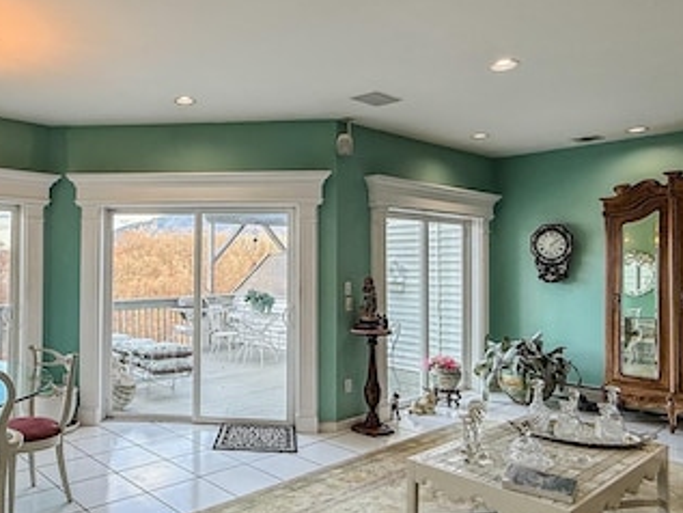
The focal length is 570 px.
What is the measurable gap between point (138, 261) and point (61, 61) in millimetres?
2061

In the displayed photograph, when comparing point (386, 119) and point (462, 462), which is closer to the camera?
point (462, 462)

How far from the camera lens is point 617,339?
5777 millimetres

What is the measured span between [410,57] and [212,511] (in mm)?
2840

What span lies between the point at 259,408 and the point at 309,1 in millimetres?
3382

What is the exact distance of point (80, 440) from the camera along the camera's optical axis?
4080 mm

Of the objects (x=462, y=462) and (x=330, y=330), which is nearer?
(x=462, y=462)

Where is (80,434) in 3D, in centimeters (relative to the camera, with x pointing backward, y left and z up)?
(-424, 210, -143)

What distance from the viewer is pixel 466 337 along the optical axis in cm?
662

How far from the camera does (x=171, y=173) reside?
14.9 feet

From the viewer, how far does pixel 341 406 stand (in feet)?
16.0

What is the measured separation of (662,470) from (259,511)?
2156 millimetres

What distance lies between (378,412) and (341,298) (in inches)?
39.1

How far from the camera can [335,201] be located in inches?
189

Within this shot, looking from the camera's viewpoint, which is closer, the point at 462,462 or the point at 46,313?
the point at 462,462

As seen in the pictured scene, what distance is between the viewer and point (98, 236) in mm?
4556

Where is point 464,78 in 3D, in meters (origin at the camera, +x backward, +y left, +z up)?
(-3.92, -0.74, 1.16)

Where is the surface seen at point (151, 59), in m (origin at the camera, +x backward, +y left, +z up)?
(-3.17, 1.13, 1.16)

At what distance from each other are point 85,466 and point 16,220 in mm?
2156

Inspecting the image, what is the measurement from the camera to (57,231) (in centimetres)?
457

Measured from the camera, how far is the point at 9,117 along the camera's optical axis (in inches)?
165
